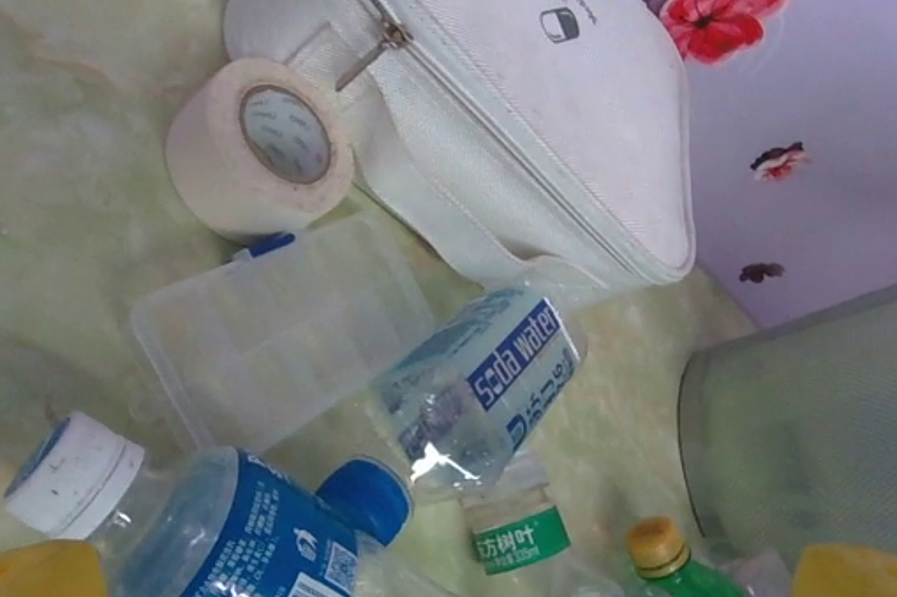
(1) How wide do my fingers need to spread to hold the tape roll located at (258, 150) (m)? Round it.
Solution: 0.07 m
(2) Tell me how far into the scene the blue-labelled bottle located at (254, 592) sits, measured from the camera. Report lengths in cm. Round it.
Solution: 18 cm
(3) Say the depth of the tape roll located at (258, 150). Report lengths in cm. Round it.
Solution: 26 cm
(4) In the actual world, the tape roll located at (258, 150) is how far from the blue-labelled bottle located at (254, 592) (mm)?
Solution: 156 mm
